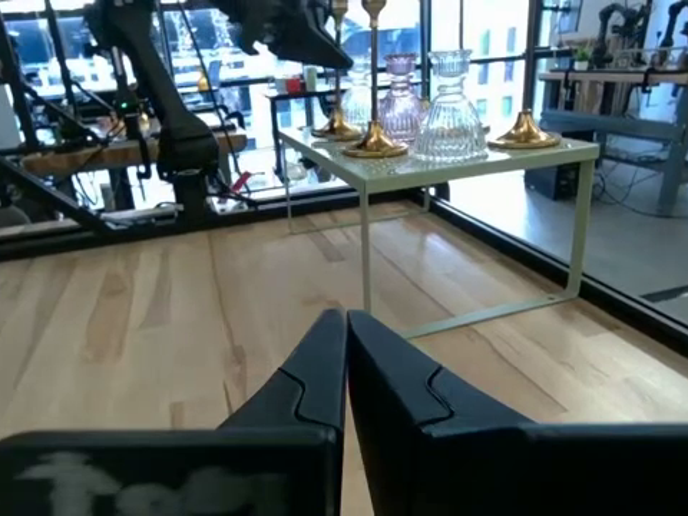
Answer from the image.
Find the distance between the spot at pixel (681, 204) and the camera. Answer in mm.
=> Depth: 3199 mm.
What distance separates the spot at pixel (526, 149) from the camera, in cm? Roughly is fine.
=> Its depth is about 44 cm.
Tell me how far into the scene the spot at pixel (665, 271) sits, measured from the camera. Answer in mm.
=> Roughly 2344 mm from the viewpoint.
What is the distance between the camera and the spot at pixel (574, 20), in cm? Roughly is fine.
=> Estimated at 330 cm.
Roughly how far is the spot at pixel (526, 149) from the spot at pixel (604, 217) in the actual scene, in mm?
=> It's about 3021 mm.
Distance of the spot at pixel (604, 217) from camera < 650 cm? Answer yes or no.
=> Yes.
